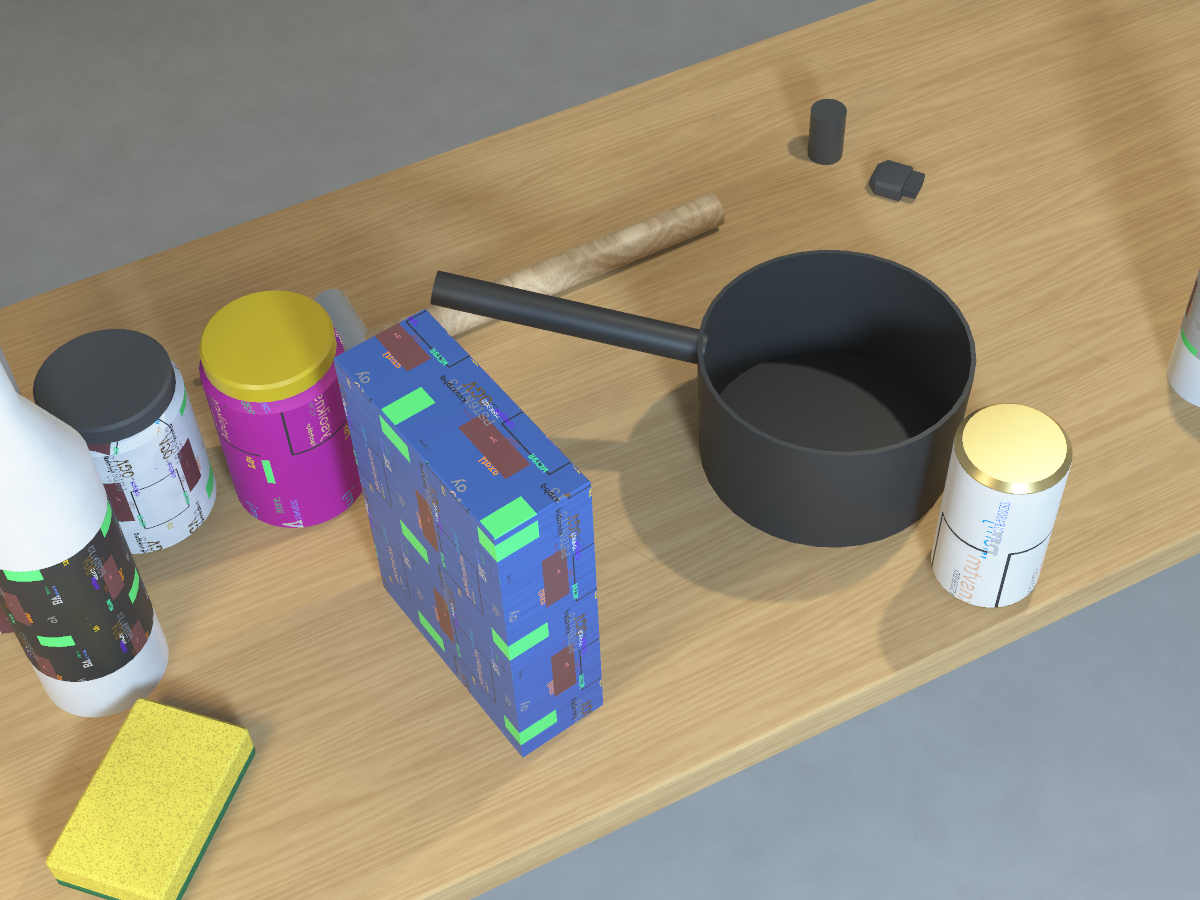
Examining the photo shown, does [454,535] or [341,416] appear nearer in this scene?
[454,535]

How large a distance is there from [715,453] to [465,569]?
239 millimetres

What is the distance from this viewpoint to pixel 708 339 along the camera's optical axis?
1111 millimetres

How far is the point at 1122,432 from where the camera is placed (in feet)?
3.773

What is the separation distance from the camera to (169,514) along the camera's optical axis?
3.566 ft

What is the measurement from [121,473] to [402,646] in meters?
0.196

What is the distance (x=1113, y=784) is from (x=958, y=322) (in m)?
0.869

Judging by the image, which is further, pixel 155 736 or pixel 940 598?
pixel 940 598

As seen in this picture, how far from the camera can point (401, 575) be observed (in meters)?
1.036

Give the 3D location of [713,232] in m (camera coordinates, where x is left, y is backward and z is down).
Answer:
(-0.083, -1.278, -0.158)

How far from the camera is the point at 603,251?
1.236 m

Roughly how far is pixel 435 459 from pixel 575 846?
0.264m

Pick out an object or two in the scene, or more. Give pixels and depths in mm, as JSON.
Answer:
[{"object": "can", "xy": [999, 504], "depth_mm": 984}, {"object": "cylinder", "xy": [826, 131], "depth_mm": 1295}]

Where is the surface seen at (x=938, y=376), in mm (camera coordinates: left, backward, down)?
(-220, -1144, -48)

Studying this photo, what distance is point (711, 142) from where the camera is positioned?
1.340m

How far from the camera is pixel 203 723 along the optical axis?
100.2 cm

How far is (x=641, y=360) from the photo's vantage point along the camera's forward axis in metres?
1.202

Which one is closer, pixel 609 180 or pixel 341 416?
pixel 341 416
